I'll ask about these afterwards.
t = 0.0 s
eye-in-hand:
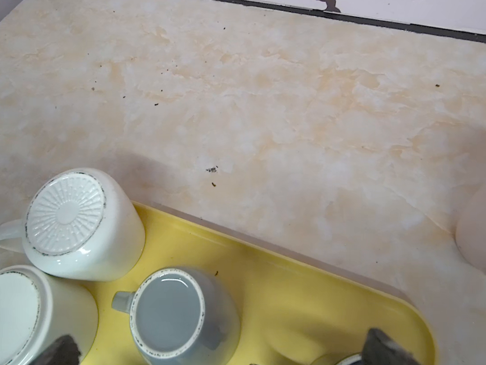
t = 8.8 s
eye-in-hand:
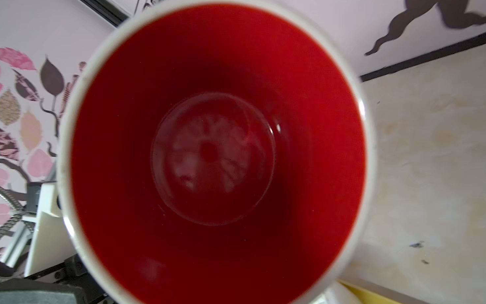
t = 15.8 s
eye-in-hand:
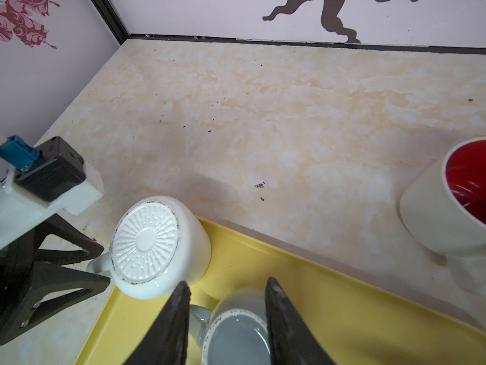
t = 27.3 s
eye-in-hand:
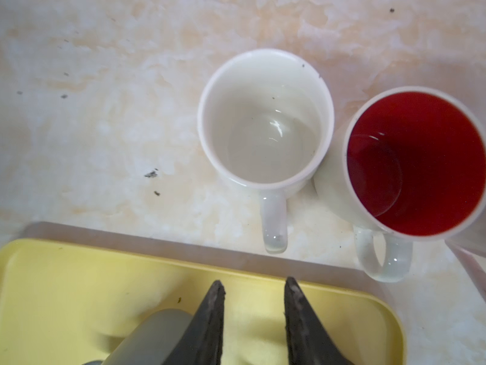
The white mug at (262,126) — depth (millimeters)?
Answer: 205
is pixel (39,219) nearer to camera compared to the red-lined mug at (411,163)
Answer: no
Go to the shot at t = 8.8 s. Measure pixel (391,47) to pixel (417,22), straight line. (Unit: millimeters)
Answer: 51
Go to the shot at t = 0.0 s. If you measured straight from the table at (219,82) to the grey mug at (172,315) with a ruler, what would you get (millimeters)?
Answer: 316
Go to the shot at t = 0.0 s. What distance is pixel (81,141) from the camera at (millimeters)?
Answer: 402
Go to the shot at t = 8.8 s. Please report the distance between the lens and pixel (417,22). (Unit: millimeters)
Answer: 414
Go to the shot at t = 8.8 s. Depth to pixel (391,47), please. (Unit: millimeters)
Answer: 460
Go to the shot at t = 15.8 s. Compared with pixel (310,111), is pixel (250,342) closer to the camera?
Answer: yes
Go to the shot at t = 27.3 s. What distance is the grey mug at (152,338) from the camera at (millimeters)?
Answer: 161
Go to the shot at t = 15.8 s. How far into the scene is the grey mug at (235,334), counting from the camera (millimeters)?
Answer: 140
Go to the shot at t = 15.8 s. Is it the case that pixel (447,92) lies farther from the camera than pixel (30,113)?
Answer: no
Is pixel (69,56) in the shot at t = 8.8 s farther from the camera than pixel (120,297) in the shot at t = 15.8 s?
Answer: yes
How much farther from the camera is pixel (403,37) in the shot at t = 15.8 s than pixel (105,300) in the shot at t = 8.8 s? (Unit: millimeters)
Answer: 148
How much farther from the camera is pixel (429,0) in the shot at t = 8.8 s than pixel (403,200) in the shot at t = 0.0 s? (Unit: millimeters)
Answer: 52
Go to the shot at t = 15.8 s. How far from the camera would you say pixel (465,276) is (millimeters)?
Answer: 217
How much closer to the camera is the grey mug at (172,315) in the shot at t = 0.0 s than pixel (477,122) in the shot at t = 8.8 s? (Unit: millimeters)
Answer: 122
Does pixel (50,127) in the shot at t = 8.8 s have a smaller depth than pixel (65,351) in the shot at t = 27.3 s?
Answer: no
